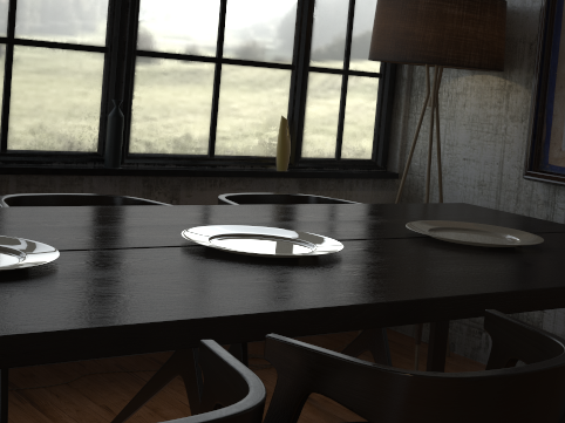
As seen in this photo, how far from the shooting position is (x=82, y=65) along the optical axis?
5.26 meters

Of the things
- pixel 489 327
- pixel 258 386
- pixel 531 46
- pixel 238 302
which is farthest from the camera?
pixel 531 46

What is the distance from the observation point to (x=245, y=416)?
5.98ft

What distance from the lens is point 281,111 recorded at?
6.03m

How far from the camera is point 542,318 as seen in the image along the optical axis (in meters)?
5.64

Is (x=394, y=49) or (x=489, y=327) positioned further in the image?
(x=394, y=49)

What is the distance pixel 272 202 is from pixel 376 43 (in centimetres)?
120

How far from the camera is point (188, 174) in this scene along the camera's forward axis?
5.55 m

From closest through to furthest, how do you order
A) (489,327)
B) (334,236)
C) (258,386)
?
(258,386), (489,327), (334,236)

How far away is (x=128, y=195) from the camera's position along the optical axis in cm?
542

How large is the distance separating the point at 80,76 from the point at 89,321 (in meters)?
3.19

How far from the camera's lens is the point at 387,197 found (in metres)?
6.49

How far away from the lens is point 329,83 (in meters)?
6.21

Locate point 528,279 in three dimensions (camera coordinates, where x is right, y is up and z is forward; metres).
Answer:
(0.76, -0.21, 3.21)

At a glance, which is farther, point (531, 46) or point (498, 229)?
point (531, 46)

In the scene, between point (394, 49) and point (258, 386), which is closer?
point (258, 386)

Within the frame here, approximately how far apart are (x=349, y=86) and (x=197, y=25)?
1.14 meters

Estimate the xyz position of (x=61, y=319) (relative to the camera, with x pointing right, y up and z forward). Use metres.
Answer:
(-0.48, -0.23, 2.28)

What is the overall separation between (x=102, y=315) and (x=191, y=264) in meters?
0.69

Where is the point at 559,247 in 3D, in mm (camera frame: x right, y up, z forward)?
(1053, -138, 3921)

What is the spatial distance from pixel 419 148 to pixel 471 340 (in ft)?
3.99

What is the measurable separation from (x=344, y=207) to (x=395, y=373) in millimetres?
2434

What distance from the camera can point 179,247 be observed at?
3.24 m
